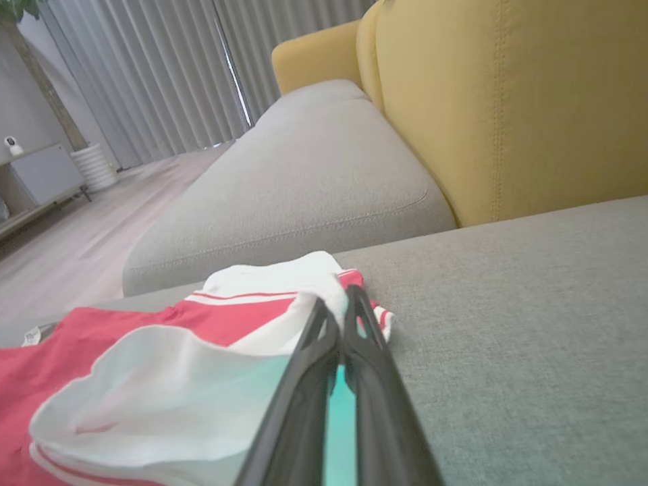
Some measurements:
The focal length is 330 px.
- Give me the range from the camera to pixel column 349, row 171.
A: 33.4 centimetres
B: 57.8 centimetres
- B
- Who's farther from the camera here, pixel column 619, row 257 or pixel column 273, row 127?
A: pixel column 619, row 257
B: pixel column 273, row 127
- B
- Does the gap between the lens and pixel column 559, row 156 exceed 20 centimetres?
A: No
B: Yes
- B
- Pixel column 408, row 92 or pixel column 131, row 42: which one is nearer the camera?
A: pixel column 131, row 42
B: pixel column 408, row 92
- B
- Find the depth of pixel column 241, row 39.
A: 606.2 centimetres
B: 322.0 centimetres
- B
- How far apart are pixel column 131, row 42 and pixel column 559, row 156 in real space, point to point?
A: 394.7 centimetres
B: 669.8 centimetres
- A
